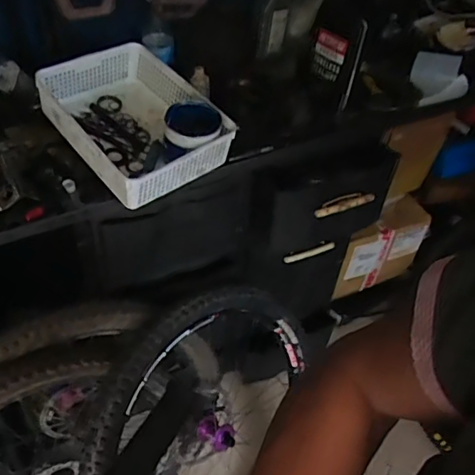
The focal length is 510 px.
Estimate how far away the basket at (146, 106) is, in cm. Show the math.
Endpoints: (83, 56), (193, 181)
Real span ≈ 32.0 cm
Apparent span = √((193 − 83)² + (181 − 56)²) = 167 px
Distance = focal length × real span / apparent span = 510 × 32.0 / 167 = 97.7 cm
